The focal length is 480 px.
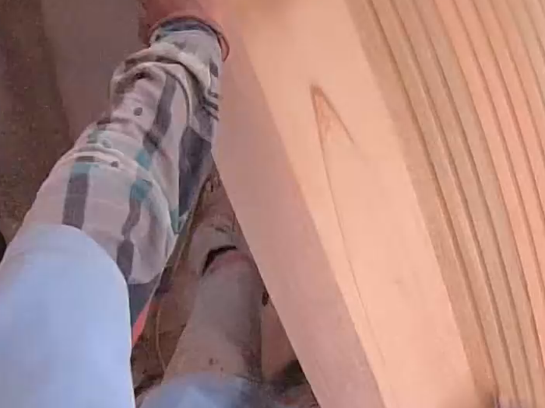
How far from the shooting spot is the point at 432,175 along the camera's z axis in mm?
476

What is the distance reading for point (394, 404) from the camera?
0.487 m

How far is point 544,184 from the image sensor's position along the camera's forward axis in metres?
0.483

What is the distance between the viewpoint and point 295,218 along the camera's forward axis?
1.559ft

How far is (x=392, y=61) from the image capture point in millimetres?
470

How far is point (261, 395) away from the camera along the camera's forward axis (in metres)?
0.528

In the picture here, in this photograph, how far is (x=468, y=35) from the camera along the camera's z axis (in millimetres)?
472

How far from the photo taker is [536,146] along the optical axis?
48.1 centimetres

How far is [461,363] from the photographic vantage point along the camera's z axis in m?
0.486
